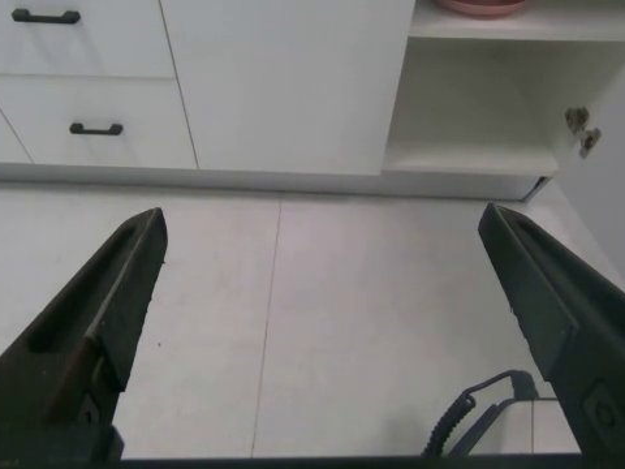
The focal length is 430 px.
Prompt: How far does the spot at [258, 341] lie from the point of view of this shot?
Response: Estimated at 0.767 meters.

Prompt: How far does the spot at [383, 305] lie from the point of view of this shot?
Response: Estimated at 0.832 meters.

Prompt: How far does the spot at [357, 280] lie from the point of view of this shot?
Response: Estimated at 0.866 meters.

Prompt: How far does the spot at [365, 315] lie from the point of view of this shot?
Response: Estimated at 0.815 meters.

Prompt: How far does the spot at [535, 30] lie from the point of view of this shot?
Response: Estimated at 0.683 meters.

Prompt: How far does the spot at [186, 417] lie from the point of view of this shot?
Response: Estimated at 0.674 meters.

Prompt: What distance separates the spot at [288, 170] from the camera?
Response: About 0.906 meters.

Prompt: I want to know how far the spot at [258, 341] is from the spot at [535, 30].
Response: Somewhere around 0.690 meters.

